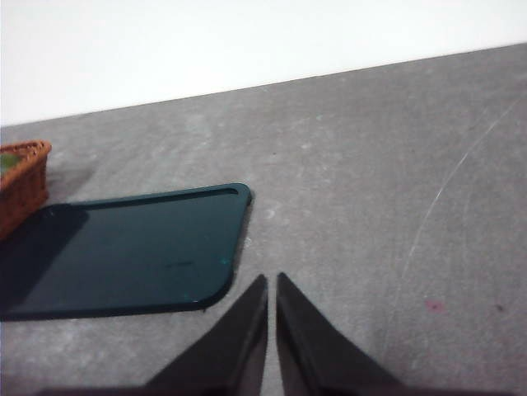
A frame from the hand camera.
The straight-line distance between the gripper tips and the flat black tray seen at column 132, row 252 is 25.8 centimeters.
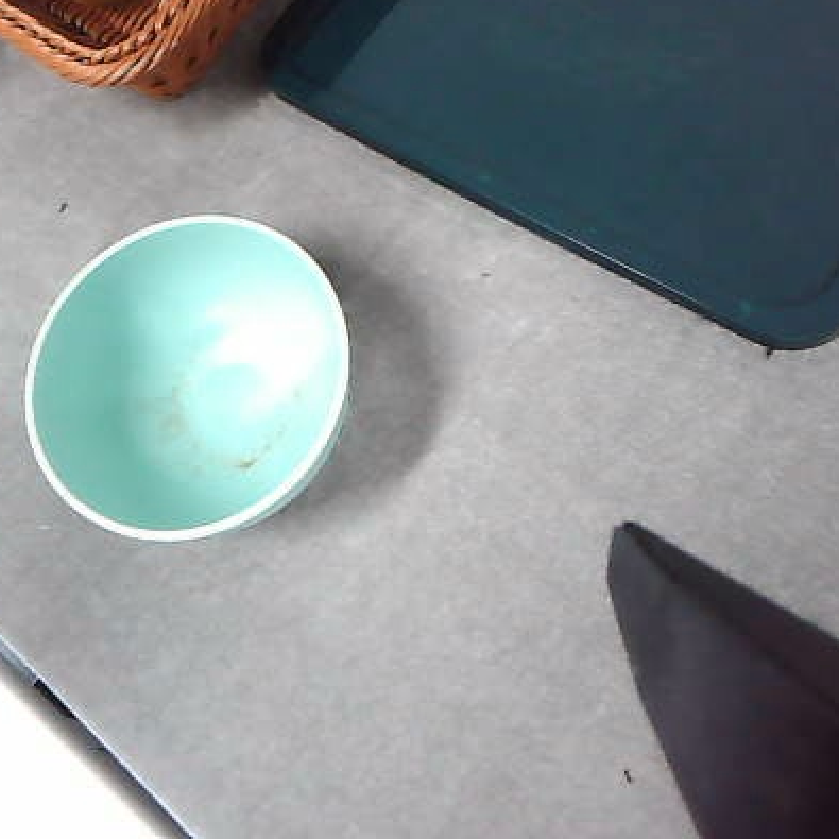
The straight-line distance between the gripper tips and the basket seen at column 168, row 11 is 31.3 centimeters.
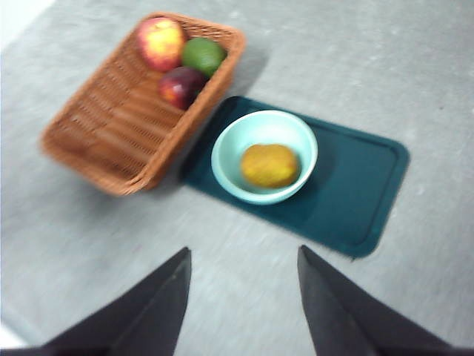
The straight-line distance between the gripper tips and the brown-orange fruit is 27.8 centimeters.
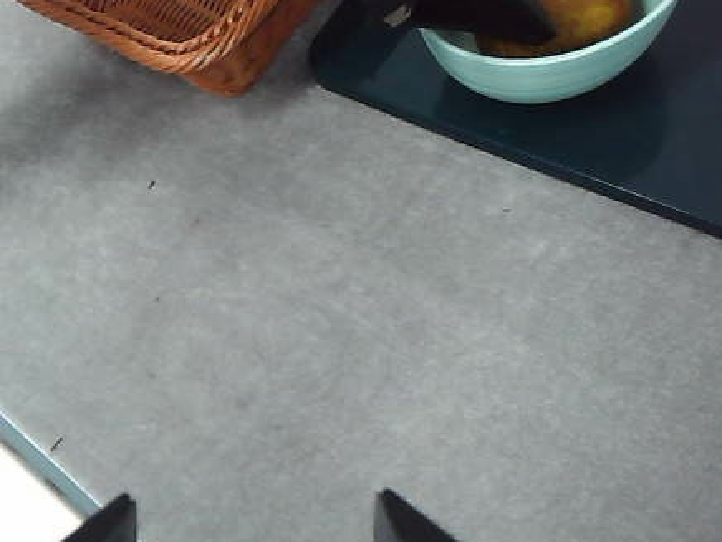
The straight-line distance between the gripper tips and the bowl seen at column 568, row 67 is 26.7 centimeters.
